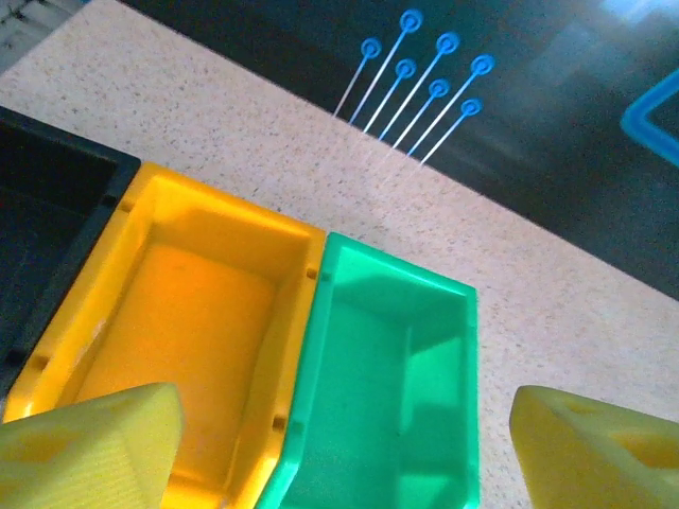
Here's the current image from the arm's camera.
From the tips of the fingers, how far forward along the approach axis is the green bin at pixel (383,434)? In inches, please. It's 6 in.
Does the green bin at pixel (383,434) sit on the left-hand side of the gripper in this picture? Nope.
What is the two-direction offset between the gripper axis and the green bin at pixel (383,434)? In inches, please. Move the gripper 1 in to the right and 7 in down.
